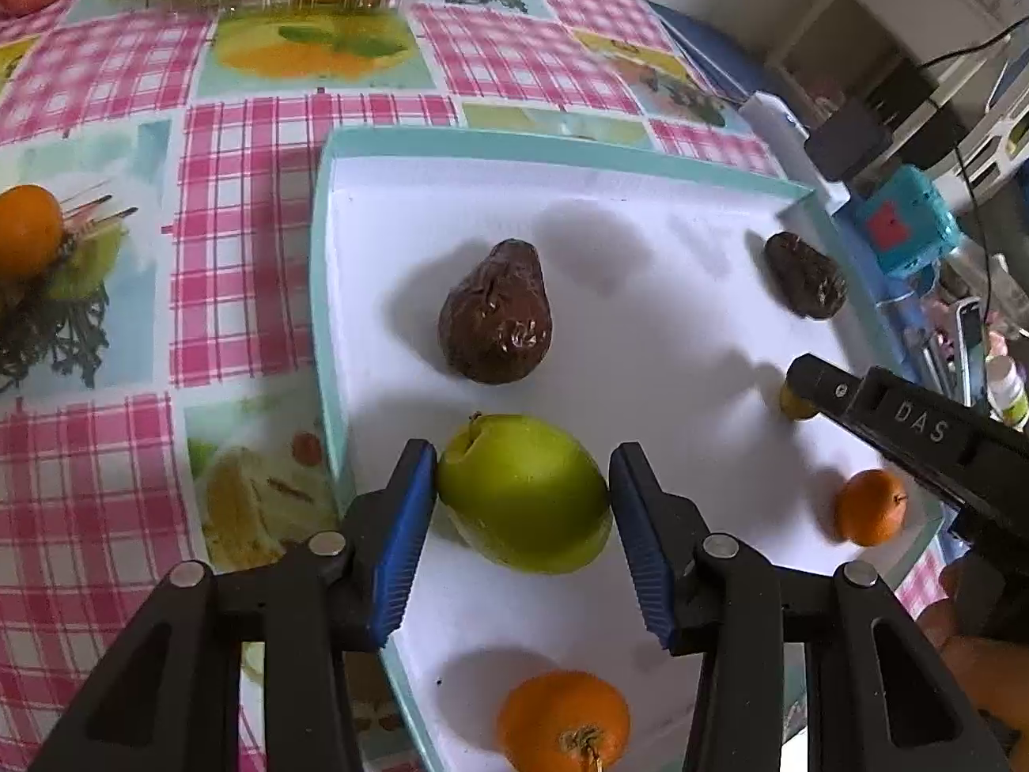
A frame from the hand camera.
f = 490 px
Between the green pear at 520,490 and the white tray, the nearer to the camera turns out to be the green pear.
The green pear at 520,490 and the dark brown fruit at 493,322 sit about 0.048 metres from each other.
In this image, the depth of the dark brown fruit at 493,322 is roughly 0.131 metres.
